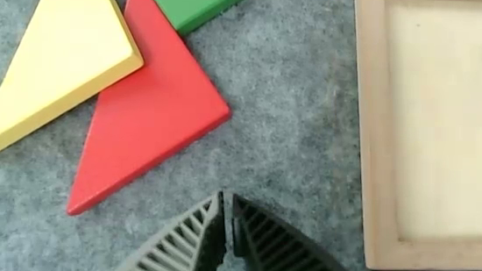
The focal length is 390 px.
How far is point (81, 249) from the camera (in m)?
0.14
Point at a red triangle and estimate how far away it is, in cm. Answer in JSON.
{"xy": [167, 104], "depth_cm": 14.7}
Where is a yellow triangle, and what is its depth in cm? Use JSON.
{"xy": [76, 49], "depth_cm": 14.0}
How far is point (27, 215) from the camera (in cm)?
14.4
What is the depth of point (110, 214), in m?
0.14
